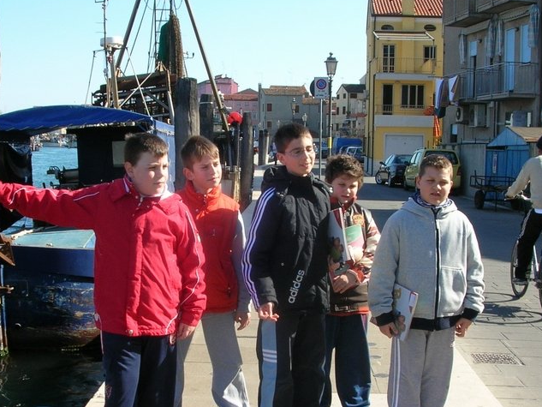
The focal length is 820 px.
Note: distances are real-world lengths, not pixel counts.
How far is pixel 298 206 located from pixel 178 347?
1.01m

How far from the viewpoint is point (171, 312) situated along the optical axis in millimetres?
4198

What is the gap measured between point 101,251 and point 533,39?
2798 centimetres

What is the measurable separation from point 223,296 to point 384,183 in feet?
112

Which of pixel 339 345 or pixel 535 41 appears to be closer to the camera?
pixel 339 345

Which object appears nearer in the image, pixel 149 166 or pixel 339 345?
pixel 149 166

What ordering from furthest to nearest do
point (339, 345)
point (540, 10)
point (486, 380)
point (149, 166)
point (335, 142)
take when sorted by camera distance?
point (335, 142)
point (540, 10)
point (486, 380)
point (339, 345)
point (149, 166)

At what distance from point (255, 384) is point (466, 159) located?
29.2 meters

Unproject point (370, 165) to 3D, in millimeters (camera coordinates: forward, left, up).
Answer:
(53400, -6423, 2429)

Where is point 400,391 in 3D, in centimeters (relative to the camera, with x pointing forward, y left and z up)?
(466, -74, -107)

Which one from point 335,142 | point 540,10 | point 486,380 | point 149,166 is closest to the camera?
point 149,166

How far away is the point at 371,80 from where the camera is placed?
57784 millimetres

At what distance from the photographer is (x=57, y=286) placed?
994 cm

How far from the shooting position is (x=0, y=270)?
9.69m

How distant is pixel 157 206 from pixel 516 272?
6.46 meters

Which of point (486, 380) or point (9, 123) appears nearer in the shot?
point (486, 380)

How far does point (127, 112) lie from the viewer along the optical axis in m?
11.9

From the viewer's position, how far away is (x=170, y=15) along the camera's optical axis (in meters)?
20.6

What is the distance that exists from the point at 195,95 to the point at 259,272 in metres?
9.45

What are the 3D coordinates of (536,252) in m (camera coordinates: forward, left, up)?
(9.39, -3.03, -0.56)

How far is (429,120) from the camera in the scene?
181ft

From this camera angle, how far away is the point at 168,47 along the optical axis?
21411 millimetres

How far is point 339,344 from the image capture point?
16.5 feet
